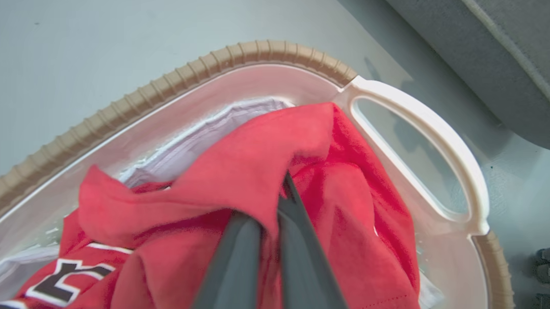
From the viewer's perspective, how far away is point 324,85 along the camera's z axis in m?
0.148

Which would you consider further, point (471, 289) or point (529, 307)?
point (529, 307)

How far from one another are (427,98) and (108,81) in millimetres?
417

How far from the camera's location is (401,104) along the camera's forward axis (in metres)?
0.128

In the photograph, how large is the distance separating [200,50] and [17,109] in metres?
0.197

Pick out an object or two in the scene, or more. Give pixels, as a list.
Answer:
- plain red garment [252, 161]
- jersey [57, 283]

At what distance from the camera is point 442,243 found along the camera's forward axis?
16.1 cm

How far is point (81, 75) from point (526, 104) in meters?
0.481

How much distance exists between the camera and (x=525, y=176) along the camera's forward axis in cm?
39.2

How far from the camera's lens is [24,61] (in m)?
0.233

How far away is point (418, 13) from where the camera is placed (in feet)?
0.944

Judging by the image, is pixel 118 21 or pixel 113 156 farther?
pixel 118 21

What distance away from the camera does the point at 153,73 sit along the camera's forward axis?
268 mm

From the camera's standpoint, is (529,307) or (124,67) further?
(529,307)

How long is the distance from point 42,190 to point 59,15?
0.261 m

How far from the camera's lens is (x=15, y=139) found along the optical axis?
21.8 cm

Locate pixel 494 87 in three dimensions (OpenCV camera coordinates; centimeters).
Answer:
(25.1, -7.7, 28.5)

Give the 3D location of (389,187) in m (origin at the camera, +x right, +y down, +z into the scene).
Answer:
(0.074, 0.021, 0.162)
